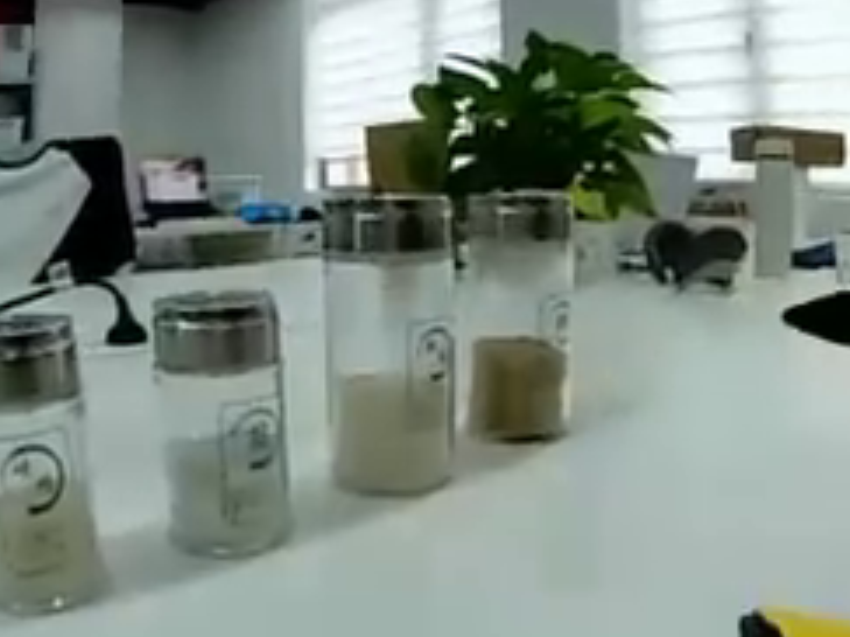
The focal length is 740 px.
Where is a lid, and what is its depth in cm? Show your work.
Location: (369, 225)
Opposite edges: (323, 225), (449, 225)
Size in the image = 449 - 323 = 126 px
True size ~ 5.0 cm
Distance = focal length * true size / size in the image = 740 * 5.0 / 126 = 29.4 cm
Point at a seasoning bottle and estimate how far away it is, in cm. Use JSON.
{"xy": [5, 365], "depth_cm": 19.1}
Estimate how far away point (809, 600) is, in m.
0.181
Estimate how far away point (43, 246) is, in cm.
118.0
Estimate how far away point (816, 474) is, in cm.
27.7
